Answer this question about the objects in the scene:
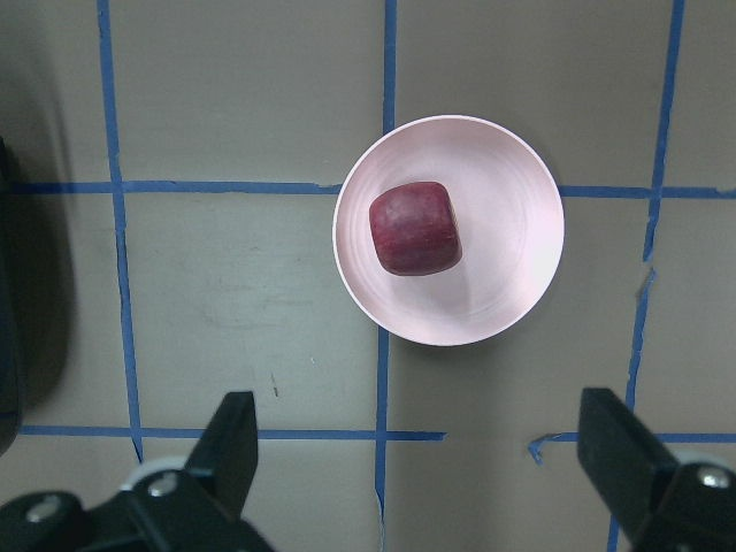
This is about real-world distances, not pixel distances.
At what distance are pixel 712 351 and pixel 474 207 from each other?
0.270 m

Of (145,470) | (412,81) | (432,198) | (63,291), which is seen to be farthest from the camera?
(145,470)

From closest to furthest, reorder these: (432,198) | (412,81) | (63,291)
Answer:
1. (432,198)
2. (412,81)
3. (63,291)

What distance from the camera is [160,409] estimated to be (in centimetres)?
51.9

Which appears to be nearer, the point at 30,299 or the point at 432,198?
the point at 432,198

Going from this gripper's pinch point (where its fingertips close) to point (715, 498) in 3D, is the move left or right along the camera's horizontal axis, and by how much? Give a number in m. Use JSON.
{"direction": "right", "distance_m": 0.048}

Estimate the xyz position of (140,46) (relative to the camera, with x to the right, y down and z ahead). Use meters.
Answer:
(-0.199, -0.192, 0.452)

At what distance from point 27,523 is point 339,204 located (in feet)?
1.234

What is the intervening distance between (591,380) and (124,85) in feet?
1.639

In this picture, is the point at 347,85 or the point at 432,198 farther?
the point at 347,85

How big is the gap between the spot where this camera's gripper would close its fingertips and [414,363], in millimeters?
356

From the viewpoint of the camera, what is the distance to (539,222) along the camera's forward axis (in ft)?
1.543

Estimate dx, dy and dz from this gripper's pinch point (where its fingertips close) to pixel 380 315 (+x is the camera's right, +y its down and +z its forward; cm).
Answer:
(-0.9, -0.2, 31.7)

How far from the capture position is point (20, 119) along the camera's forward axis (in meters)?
0.463

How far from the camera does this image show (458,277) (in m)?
0.489

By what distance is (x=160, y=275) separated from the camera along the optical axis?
492 mm

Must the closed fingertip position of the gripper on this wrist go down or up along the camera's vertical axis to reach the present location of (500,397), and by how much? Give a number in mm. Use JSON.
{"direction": "down", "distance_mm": 81}

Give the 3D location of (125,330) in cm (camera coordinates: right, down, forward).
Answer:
(-23.5, 5.3, 50.3)

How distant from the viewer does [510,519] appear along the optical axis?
0.546 m

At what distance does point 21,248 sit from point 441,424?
0.422m

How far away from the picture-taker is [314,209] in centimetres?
48.1

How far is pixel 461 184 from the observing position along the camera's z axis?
47.2 cm

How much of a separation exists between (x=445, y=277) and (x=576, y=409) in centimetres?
18.7

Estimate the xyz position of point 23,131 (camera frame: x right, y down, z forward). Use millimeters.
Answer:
(-307, -124, 465)

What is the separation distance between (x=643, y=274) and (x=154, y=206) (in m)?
0.448

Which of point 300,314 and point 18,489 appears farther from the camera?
point 18,489

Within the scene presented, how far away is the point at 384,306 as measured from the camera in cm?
48.3
